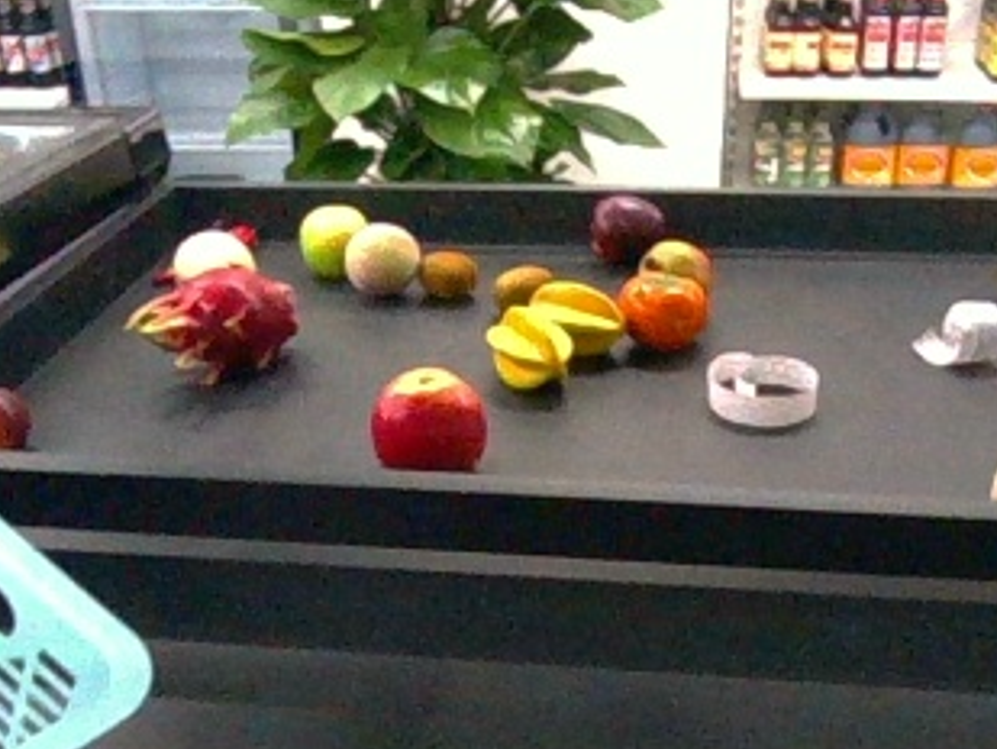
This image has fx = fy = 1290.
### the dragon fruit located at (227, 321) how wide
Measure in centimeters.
11.3 centimeters.

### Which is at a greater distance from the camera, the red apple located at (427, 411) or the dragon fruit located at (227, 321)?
The dragon fruit.

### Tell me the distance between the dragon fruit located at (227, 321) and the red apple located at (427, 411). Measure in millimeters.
283 millimeters.

